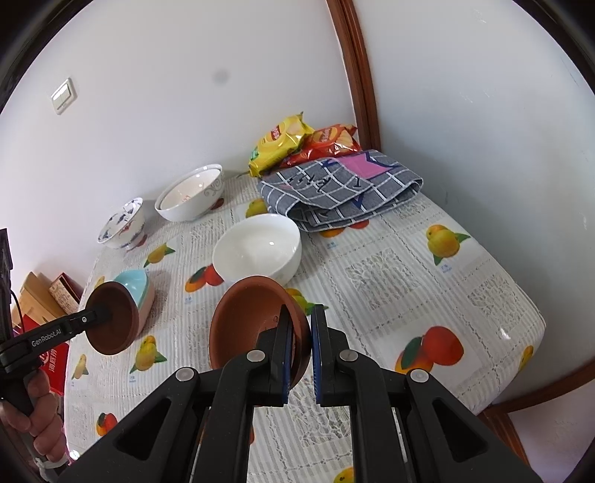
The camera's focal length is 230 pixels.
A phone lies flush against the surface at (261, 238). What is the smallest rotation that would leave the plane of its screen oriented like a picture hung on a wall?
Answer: around 46°
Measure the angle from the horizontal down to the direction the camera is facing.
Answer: around 43°
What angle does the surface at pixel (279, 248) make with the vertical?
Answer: around 41°
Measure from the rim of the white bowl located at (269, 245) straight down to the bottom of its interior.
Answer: around 2 inches
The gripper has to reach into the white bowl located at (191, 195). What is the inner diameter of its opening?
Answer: around 7 inches
